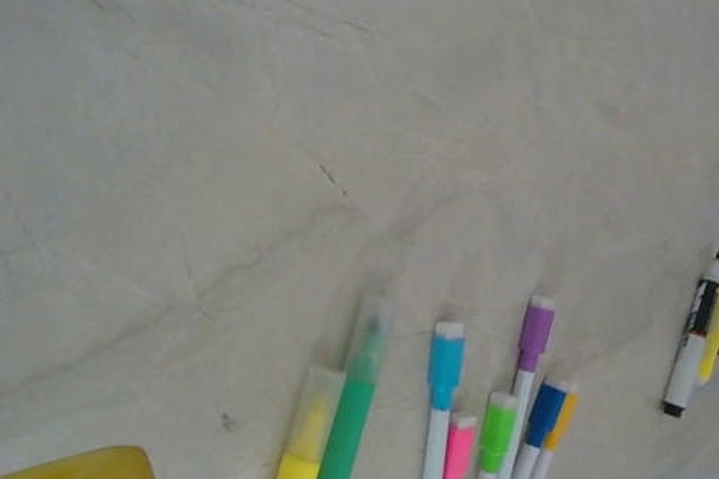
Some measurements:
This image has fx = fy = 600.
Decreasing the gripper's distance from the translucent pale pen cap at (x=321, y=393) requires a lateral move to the left.
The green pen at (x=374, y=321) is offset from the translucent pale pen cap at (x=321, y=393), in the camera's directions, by 0.019 meters right, 0.026 meters up and 0.014 meters forward.
